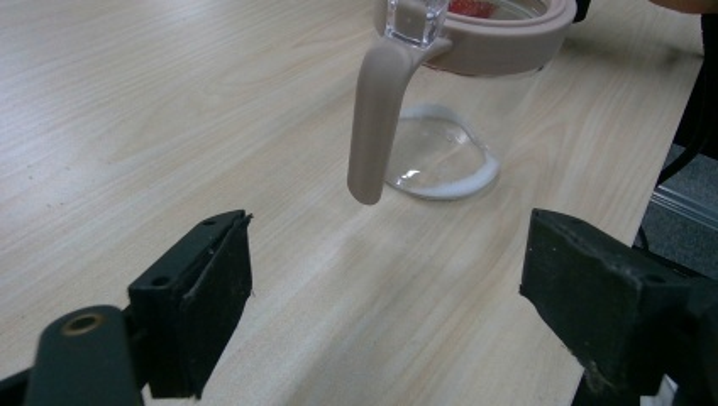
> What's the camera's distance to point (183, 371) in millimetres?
Roughly 66 mm.
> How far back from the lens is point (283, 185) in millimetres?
It's about 200 mm away.
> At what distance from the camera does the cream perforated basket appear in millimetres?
No cream perforated basket in view, so I can't say.
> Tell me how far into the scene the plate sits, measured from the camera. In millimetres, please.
This photo doesn't show any plate.
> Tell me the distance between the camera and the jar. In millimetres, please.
175 mm, roughly.
